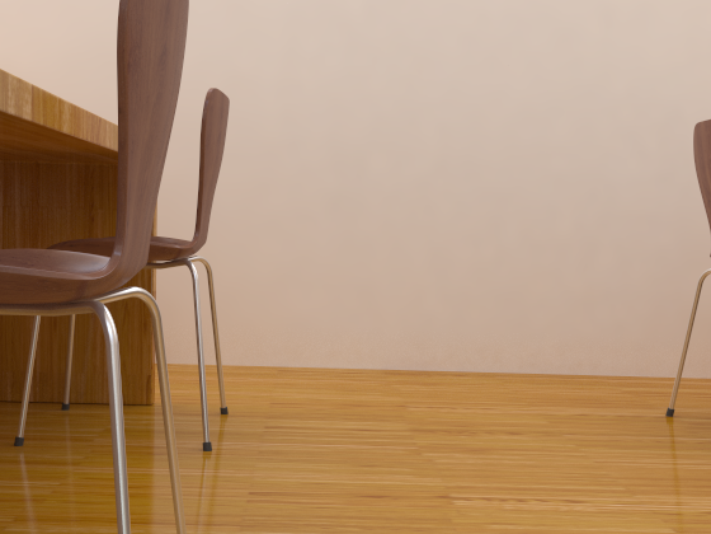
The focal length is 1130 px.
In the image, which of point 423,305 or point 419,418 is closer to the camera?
point 419,418

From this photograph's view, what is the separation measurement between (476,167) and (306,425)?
1238 mm

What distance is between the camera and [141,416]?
247 cm

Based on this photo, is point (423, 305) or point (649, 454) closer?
point (649, 454)

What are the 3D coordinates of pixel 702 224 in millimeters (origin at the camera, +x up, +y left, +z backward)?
(125, -1040, -3413)

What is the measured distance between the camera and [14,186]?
258 cm

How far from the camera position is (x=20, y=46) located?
131 inches

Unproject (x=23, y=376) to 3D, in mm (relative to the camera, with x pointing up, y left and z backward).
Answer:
(-255, 773, -2594)

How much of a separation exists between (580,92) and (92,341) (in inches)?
64.9

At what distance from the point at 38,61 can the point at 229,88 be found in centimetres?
56

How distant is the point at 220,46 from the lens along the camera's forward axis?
3.34 metres

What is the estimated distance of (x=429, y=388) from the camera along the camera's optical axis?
3.04 metres

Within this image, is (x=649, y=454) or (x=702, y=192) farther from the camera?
(x=702, y=192)

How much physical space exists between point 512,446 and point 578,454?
0.13 m

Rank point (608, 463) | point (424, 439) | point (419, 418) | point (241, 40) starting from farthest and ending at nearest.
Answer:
point (241, 40) > point (419, 418) > point (424, 439) > point (608, 463)

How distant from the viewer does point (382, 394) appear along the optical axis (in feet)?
9.50

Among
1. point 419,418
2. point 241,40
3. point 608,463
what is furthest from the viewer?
point 241,40

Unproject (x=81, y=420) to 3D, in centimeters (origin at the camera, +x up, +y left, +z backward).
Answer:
(-33, 59, -240)

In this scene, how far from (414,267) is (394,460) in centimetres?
135

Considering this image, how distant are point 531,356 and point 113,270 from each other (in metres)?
2.46

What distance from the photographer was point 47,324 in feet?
8.50

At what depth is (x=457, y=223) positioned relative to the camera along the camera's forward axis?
3.39 m

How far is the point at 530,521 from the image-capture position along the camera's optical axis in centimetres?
169
